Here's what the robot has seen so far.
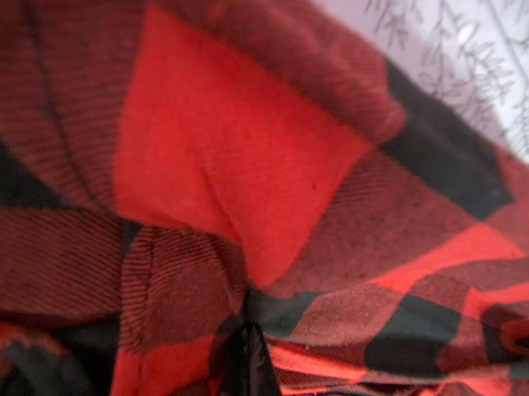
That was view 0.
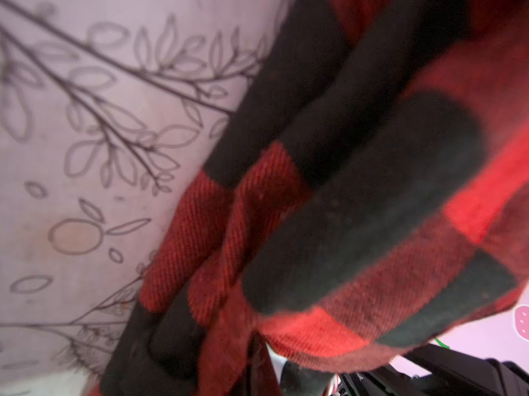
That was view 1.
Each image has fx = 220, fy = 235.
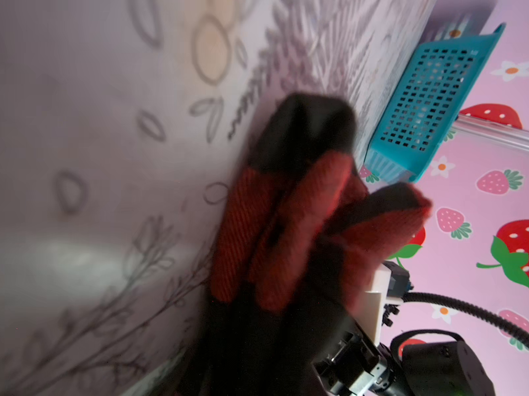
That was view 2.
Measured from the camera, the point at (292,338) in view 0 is 3.6 in away.
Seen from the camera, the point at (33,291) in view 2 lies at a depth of 1.0 in.
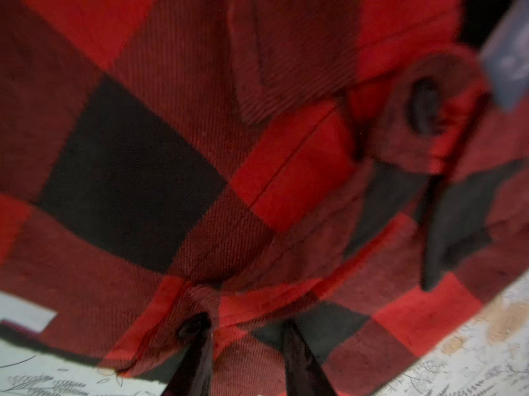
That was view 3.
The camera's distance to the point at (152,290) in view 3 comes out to 3.1 in.
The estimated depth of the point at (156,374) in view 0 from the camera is 2.4 in.
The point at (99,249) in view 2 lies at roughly 1.2 in from the camera.
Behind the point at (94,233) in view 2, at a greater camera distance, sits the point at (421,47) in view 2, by 15.6 in.
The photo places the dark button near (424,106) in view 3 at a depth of 2.5 in.
